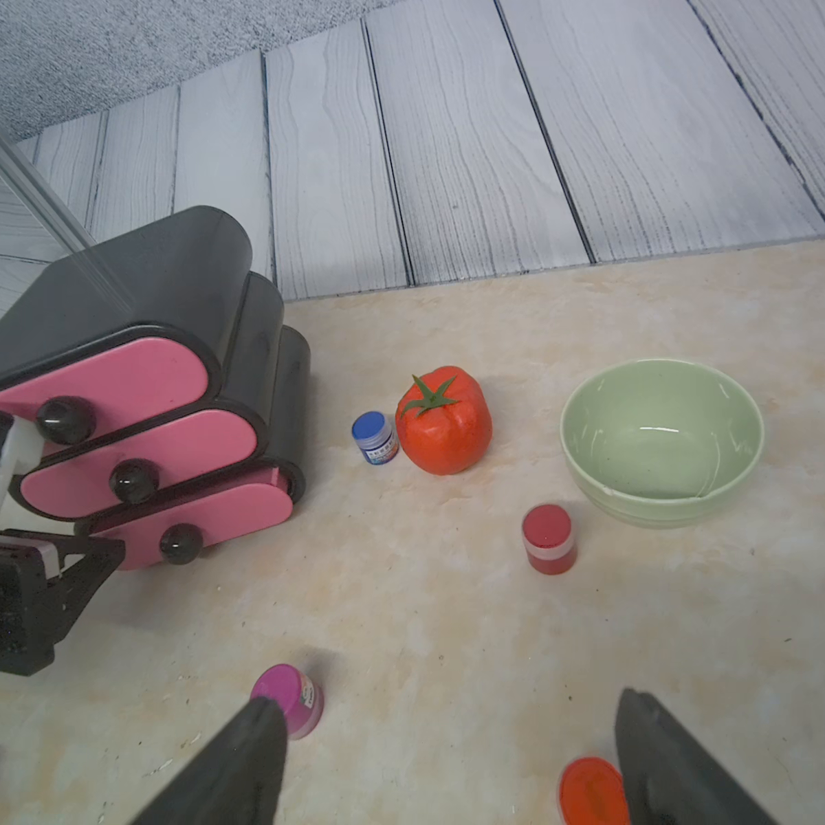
Where along the depth axis is the orange can at <590, 789>, counting from the camera, in inches? -> 8 inches or so.
Which vertical adjustment, up or down in the camera picture, aims the jaws straight at the orange can at <590, 789>? -> In the picture, down.
Does the orange can at <590, 789> lie on the left-hand or right-hand side of the gripper? -> Should be right.
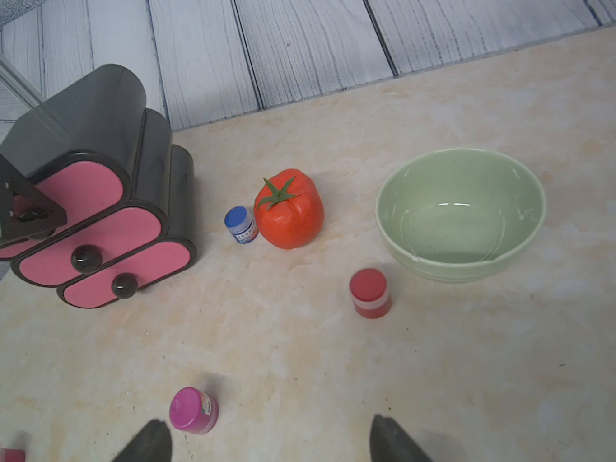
Where along the depth axis is the green bowl at <520, 225>, counting from the camera, in inches? -> 9 inches or so.
Does the green bowl at <520, 225> lie on the left-hand or right-hand side of the gripper? -> Should be right.
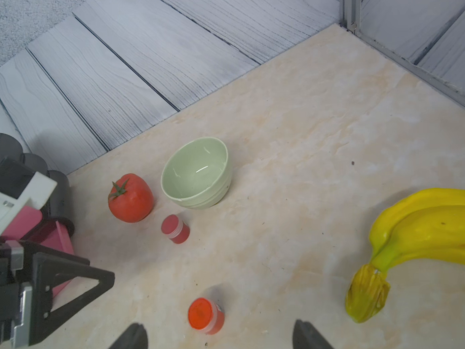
Where along the depth axis is the bowl at <205, 197>, counting from the camera, in inches? -> 12 inches or so.
Does the bowl at <205, 197> lie on the left-hand or right-hand side of the gripper? -> Should be left.
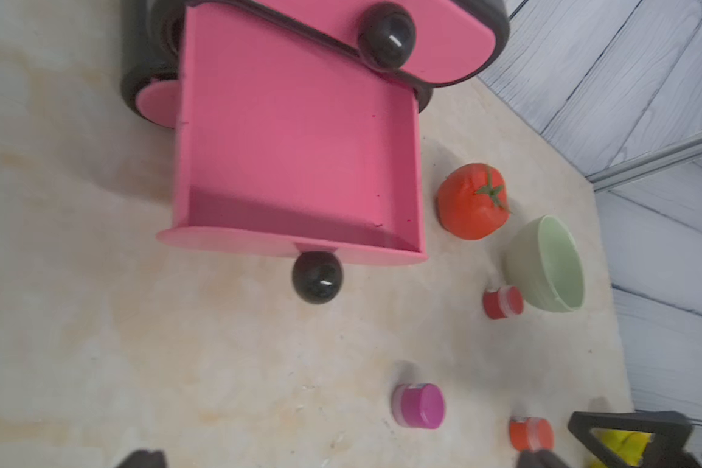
Where along the depth axis is the red can at <502, 301>, counting from the camera, in inches? -> 18 inches or so.
Does the orange can at <530, 433> lie on the left-hand or right-hand side of the gripper? -> Should be right.
